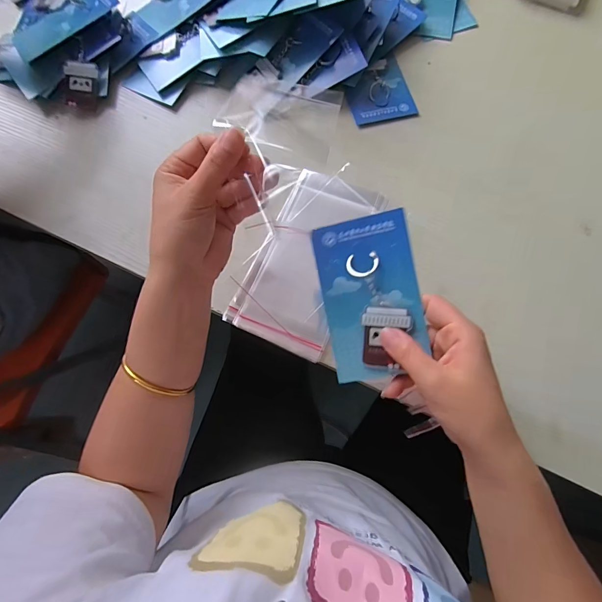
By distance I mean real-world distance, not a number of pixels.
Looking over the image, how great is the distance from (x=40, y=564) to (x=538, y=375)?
0.428 m

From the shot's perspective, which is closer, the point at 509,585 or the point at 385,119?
the point at 509,585

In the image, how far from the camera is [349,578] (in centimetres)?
21.7

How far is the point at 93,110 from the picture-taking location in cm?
45.6

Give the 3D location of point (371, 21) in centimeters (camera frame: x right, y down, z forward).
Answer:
(8.8, -34.9, 45.5)

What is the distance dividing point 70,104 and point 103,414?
383mm

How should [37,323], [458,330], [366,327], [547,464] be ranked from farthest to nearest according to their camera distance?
1. [37,323]
2. [547,464]
3. [366,327]
4. [458,330]

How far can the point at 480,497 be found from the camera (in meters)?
0.290

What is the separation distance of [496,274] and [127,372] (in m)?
0.389

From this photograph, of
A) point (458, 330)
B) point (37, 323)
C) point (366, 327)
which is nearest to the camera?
point (458, 330)

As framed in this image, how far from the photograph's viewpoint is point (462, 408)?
0.825 feet

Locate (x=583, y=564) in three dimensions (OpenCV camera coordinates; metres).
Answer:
(0.210, 0.196, 0.272)

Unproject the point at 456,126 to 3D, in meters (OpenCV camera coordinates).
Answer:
(0.193, -0.216, 0.452)

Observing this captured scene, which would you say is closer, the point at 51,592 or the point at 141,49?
the point at 51,592

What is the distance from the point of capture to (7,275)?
22.60 inches

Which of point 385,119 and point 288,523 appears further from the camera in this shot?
point 385,119

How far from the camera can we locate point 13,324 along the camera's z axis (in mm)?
606

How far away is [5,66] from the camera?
450 millimetres

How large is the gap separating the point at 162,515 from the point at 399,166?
0.443 metres

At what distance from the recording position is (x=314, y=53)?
0.437 m

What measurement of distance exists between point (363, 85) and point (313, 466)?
473 millimetres

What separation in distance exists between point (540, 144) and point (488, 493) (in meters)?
0.393

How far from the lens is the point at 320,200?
409mm
